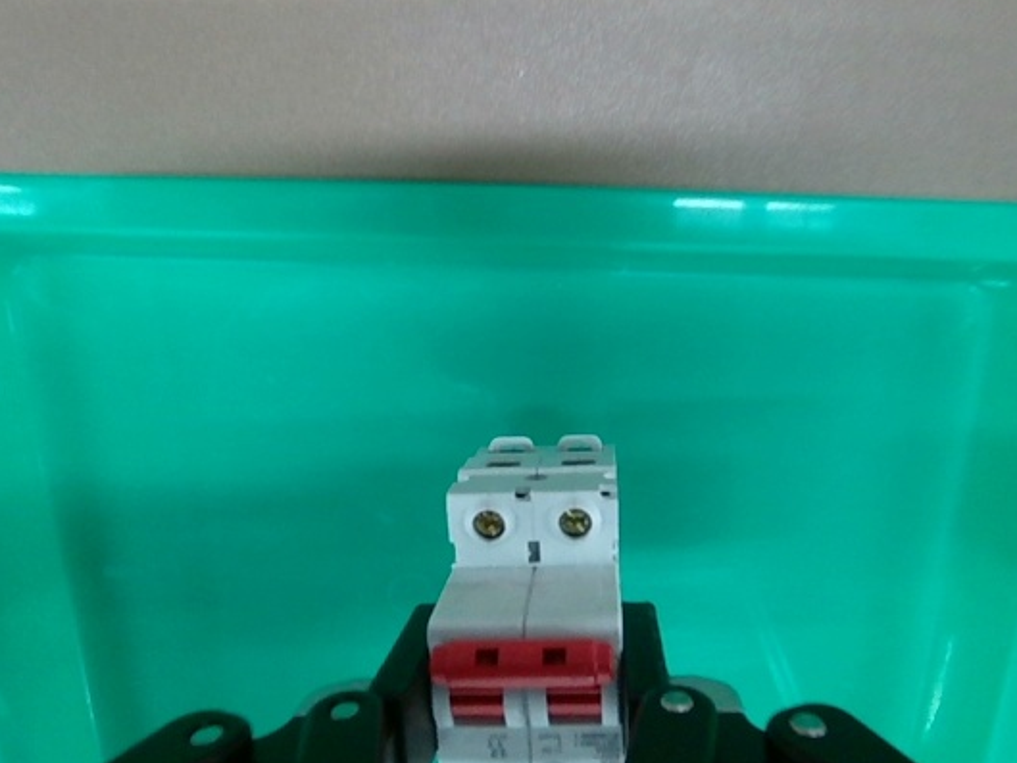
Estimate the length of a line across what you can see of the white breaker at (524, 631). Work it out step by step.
True size ≈ 3.6 cm
Edges: (429, 633), (621, 630)
Size in pixels = √((621 - 429)² + (633 - 630)²) = 192 px
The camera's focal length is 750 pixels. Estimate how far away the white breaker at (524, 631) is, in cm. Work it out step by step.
Depth = focal length · true size / size in pixels = 750 · 3.6 / 192 = 14.1 cm
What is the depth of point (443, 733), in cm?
13.6
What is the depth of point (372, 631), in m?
0.246
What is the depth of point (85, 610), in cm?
24.2
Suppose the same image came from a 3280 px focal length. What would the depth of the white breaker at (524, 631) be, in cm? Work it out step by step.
Depth = focal length · true size / size in pixels = 3280 · 3.6 / 192 = 61.5 cm
